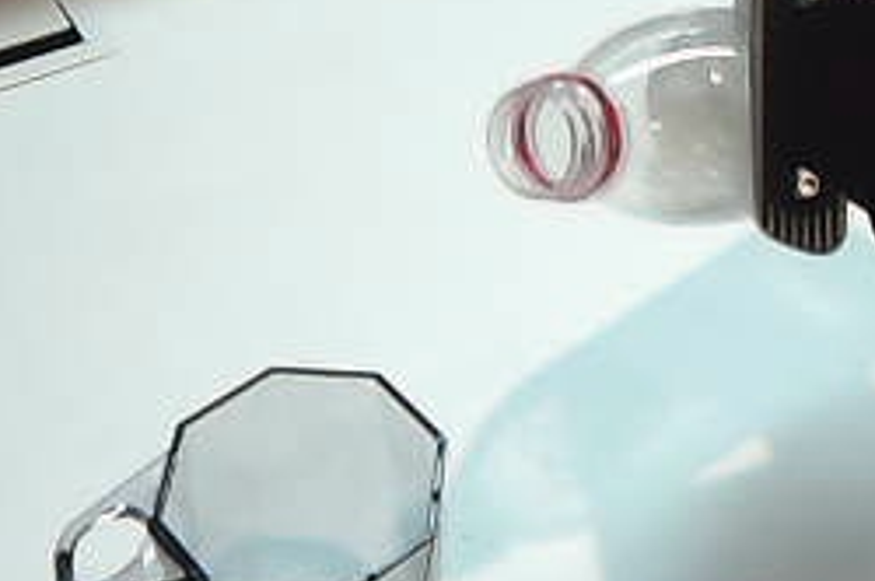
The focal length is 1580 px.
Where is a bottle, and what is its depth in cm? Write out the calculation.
Pixel: (638, 131)
Edge pixels: (614, 37), (623, 209)
Size in pixels = sqrt((623 - 614)**2 + (209 - 37)**2) = 172 px
Actual size ~ 4.5 cm
Depth = focal length * actual size / size in pixels = 1580 * 4.5 / 172 = 41.3 cm
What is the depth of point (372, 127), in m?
0.704
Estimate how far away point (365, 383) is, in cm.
46.5
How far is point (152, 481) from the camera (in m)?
0.438
